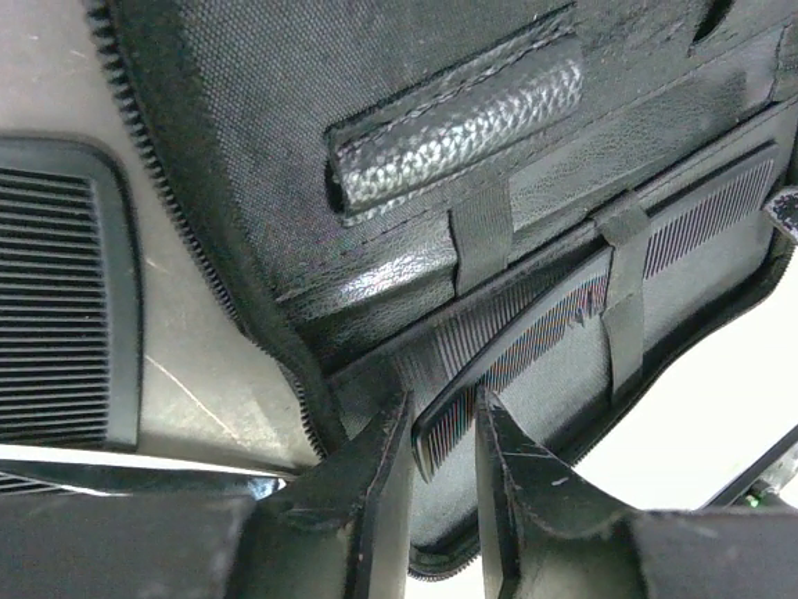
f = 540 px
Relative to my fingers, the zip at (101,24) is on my left.
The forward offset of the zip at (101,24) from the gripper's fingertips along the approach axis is 6 mm.
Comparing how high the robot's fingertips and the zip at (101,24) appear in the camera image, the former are lower.
